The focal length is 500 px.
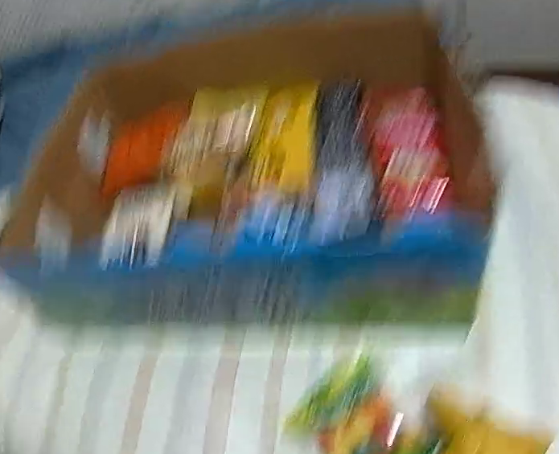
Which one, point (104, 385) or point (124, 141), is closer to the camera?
point (104, 385)

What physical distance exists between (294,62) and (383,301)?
0.836ft

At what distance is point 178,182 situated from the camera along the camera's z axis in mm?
422

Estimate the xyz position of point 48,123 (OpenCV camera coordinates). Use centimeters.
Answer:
(-63.5, -31.7, 127.9)

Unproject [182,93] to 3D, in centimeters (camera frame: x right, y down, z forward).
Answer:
(-9.3, -13.7, 48.2)

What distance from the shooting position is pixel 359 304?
0.959ft

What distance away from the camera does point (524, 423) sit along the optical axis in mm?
262

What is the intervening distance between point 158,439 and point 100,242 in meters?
0.201

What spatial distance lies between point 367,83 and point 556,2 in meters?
1.718

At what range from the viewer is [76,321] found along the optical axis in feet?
1.161

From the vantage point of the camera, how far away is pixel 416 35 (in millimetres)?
405

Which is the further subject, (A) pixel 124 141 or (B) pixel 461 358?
(A) pixel 124 141

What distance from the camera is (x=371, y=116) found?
42.4 centimetres

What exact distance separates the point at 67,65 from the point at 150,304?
144.0cm

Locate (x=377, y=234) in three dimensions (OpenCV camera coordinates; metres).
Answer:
(0.048, 0.003, 0.242)

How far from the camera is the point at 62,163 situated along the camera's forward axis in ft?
1.340

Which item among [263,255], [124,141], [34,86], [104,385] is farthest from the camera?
[34,86]

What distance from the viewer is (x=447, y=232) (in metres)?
0.233

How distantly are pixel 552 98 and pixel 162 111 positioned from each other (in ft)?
1.324

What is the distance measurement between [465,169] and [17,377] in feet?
1.287

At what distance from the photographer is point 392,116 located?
436mm

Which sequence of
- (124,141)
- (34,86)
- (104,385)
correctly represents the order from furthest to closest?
(34,86) > (124,141) > (104,385)

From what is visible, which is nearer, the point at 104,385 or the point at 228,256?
the point at 228,256
